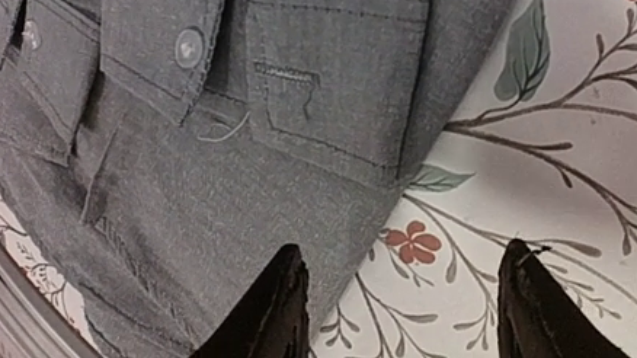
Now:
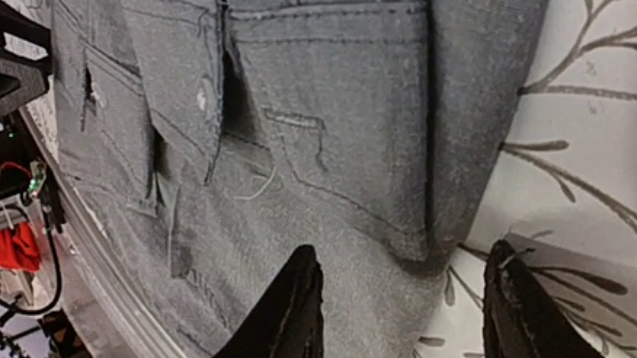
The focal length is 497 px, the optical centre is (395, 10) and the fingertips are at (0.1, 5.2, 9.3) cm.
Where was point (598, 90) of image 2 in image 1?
[598, 108]
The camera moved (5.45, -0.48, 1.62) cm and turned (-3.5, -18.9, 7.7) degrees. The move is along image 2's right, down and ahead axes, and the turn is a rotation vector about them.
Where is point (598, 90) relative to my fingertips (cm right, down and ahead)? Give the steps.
Same point in image 1: (598, 108)
Lens distortion: large, but it has little effect on this depth
Corrected for the turn = (598, 108) rotated by (3.5, 18.9, -7.7) degrees = (838, 49)
Parallax in x = 838 - 598 = 240 px
Pixels from centre = 838 - 395 = 443 px
Depth = (focal length × move right - pixels from centre × move ahead) / parallax = (497 × 5.45 - 443 × 1.62) / 240 = (2708.65 - 717.66) / 240 = 1990.99 / 240 = 8.3 cm
Right of the camera ≈ 3.6 cm
Down from the camera ≈ 1.4 cm
Offset = (right, down, depth) - fingertips = (3.6, 1.4, 8.3) - (0.1, 5.2, 9.3) = (3.5, -3.8, -1.0) cm
Between the fingers? no
